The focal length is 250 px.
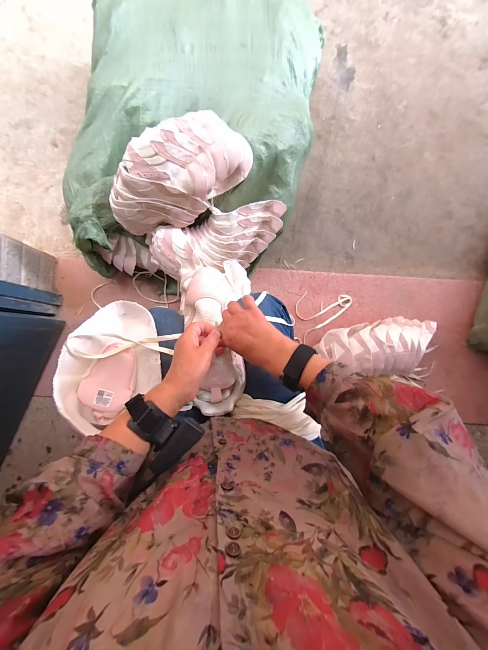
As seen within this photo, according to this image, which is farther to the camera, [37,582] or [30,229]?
[30,229]

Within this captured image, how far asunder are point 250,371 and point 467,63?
1597mm

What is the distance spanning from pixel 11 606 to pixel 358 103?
153.2 cm

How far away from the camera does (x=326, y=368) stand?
1.008 feet

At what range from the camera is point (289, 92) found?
0.70 m

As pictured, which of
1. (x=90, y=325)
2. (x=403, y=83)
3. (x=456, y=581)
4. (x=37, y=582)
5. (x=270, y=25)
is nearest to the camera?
(x=456, y=581)

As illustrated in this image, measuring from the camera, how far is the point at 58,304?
0.89m

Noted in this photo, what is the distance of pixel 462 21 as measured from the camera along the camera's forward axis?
108.5 cm

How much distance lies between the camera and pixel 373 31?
1.08 meters

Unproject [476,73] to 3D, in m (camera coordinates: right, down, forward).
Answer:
(0.961, -1.040, 1.048)

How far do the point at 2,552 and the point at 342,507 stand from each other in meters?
0.28

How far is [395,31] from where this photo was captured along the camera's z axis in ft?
3.54

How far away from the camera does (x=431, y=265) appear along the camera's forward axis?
95.4 cm

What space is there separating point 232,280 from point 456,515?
56.4 centimetres

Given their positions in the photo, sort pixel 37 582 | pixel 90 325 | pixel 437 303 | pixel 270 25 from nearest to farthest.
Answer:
pixel 37 582 < pixel 90 325 < pixel 270 25 < pixel 437 303

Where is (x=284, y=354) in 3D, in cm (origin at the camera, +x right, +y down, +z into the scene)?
(5.3, 3.9, 33.4)

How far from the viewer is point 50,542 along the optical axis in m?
0.22

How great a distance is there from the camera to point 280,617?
16.0 cm

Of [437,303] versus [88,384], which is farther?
[437,303]

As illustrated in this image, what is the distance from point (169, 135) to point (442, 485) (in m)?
0.74

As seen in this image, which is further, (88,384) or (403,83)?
(403,83)

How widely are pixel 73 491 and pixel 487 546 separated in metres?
0.33

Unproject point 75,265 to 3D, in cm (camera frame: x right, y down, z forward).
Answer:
(-61.9, -21.7, 93.1)
